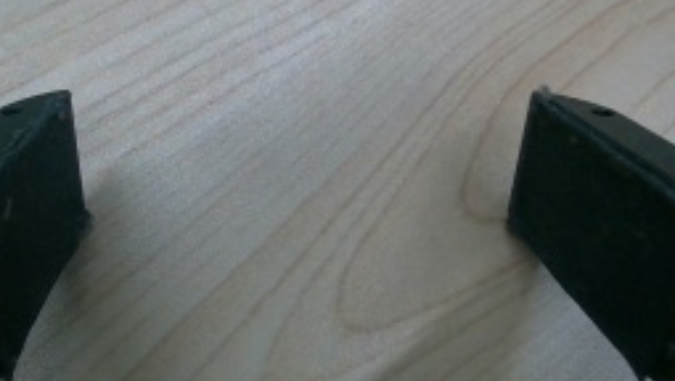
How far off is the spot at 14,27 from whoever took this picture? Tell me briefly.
It's roughly 11.0cm from the lens.
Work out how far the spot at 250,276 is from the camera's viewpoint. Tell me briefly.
Its depth is about 10.1cm.
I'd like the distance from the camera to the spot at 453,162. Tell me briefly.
11.3cm or so.
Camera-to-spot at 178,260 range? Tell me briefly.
Estimated at 10.0cm.
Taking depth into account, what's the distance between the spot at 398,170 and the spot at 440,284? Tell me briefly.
Roughly 2.2cm in a straight line.
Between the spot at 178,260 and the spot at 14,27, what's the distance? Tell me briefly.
roughly 6.1cm
